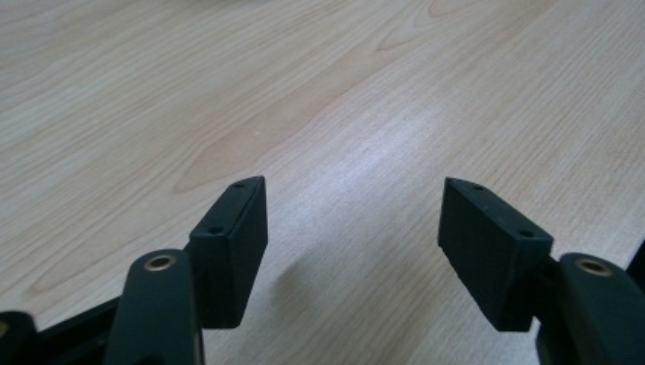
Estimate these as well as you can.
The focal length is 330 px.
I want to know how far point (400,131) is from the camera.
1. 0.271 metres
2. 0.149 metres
2

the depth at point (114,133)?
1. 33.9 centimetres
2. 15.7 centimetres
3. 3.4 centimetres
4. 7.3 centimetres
2

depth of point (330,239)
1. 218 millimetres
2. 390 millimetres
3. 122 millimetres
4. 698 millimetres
3

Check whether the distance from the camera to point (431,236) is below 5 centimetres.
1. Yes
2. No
2

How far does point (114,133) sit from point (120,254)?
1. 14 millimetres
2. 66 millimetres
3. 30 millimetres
2

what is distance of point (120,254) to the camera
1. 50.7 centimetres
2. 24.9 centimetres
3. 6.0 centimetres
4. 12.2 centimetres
4

